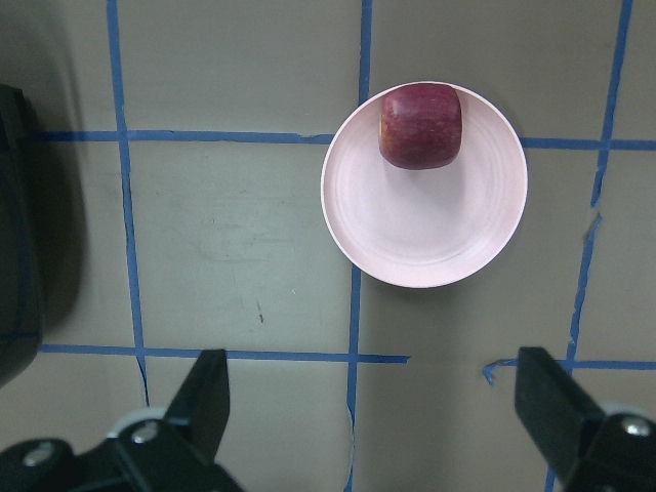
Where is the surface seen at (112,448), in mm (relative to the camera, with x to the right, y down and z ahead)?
(-46, 42, 99)

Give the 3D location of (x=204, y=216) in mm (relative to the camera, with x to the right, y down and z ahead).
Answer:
(-137, -28, 497)

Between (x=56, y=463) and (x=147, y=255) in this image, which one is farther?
(x=147, y=255)

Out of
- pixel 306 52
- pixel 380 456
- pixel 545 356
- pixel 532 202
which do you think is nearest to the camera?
pixel 545 356

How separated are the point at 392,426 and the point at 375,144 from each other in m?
0.321

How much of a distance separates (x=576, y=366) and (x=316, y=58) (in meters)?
0.428

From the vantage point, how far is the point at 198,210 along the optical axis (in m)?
0.496

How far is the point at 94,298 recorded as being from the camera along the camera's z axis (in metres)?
0.522

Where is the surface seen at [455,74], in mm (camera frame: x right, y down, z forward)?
(114, -162, 458)

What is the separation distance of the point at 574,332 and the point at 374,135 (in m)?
0.304

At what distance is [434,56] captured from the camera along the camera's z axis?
45.4 cm

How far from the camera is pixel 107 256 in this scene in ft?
1.673

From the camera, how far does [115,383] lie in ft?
1.796

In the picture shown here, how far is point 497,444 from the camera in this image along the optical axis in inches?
21.88

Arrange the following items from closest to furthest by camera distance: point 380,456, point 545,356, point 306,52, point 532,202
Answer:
1. point 545,356
2. point 306,52
3. point 532,202
4. point 380,456

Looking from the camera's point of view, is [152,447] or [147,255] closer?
[152,447]

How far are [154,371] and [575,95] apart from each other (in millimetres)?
528

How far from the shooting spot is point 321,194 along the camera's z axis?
460 millimetres

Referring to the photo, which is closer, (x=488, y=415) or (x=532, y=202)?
(x=532, y=202)

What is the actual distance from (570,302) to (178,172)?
432mm

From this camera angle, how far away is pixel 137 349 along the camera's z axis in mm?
536

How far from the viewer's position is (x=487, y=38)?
449mm

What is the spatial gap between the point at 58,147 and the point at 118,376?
0.259 metres
